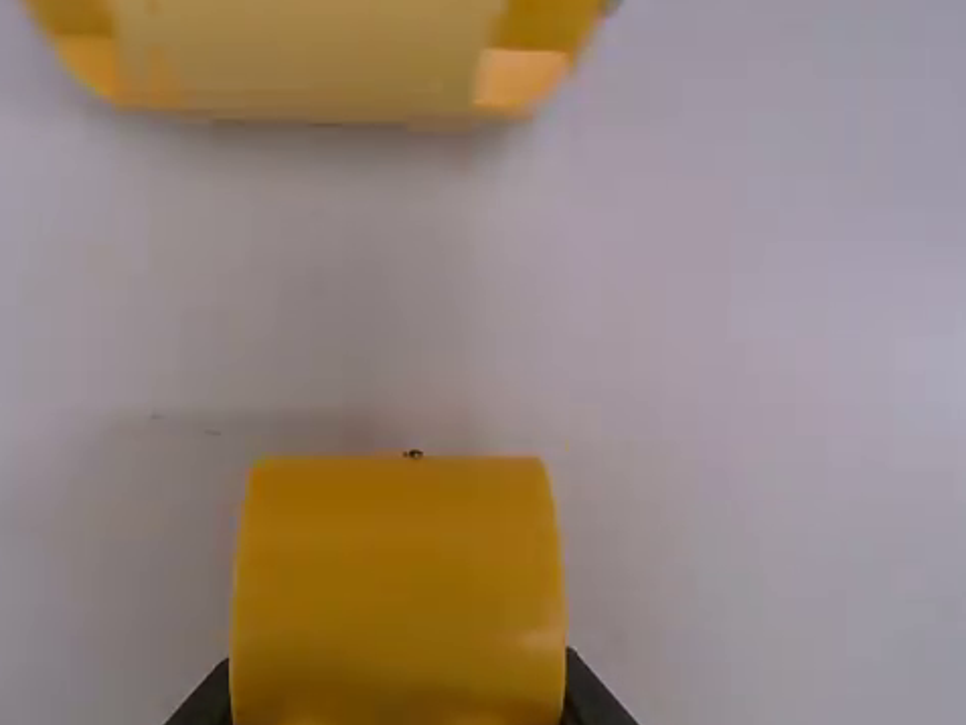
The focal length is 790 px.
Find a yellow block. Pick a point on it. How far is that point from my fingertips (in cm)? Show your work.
Where the fingertips would meet: pixel (396, 697), depth: about 9.5 cm
Yellow block: pixel (399, 626), depth: about 7.4 cm
Forward = object depth - fingertip depth = 7.4 - 9.5 = -2.1 cm
Right of the fingertips: about 0.0 cm
Down from the fingertips: about -1.4 cm
Total distance = sqrt(forward^2 + right^2 + down^2) = sqrt((-2.1)^2 + 0.0^2 + (-1.4)^2) = 2.5 cm
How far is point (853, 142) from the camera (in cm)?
10.2
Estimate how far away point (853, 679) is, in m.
0.115
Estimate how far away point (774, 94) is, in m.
0.100
